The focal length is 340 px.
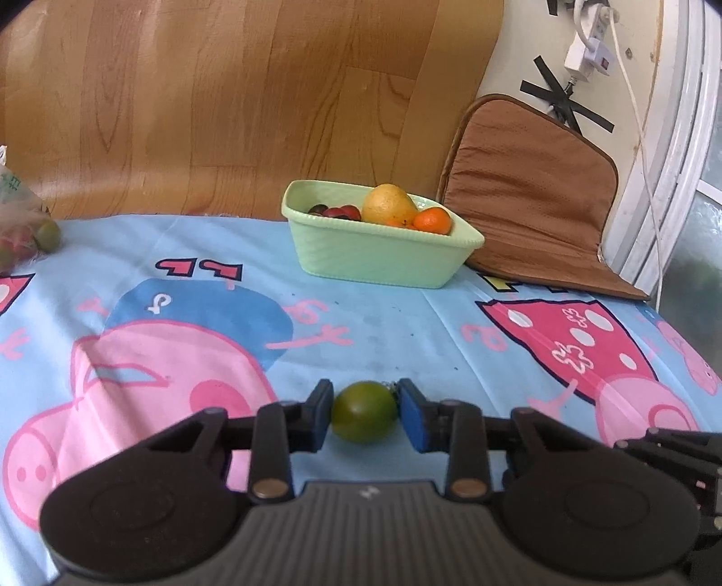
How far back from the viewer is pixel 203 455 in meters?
0.07

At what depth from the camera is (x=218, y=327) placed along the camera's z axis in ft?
0.63

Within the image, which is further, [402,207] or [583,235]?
[583,235]

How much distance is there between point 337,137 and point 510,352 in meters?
0.32

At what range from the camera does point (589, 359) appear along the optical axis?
0.783 feet

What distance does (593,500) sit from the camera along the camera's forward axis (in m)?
0.05

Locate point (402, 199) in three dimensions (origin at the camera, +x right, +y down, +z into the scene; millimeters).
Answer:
(34, -114, 333)

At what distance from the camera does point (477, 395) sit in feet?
0.61

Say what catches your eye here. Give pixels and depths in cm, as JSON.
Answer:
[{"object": "pale green basket", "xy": [374, 252], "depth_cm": 25.0}, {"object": "yellow fruit", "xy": [387, 203], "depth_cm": 32.9}, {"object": "green fruit", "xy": [364, 416], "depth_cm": 13.1}]

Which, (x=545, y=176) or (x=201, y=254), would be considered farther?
(x=545, y=176)

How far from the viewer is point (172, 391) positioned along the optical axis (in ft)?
0.47

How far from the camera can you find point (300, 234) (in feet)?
0.80

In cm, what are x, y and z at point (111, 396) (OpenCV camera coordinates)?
(-12.4, 4.2, 12.3)

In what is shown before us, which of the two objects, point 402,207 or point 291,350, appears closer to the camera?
point 291,350

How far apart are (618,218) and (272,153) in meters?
0.65

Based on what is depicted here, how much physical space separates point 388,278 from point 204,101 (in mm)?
305

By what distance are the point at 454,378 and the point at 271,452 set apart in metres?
0.14

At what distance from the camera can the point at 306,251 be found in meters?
0.25
